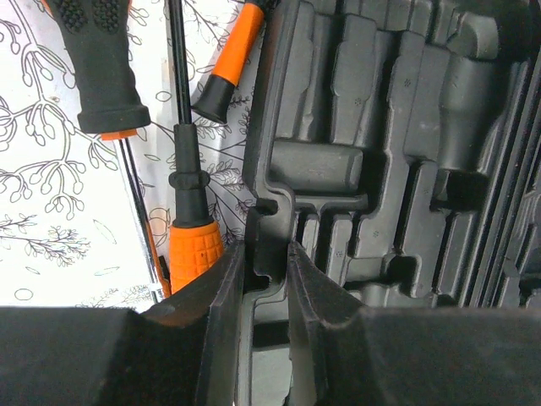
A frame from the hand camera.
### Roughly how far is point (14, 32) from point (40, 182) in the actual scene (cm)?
5.4 cm

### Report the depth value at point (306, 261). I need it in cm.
11.6 cm

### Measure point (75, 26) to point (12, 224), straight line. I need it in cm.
8.1 cm

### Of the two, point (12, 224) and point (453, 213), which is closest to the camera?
point (12, 224)

